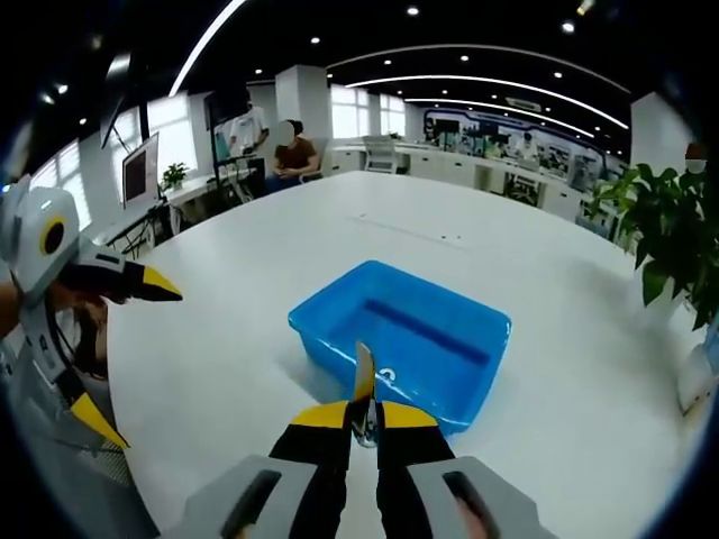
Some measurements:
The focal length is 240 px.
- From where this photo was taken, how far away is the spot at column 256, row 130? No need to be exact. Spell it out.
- One hundred ninety-five centimetres
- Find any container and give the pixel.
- column 427, row 336
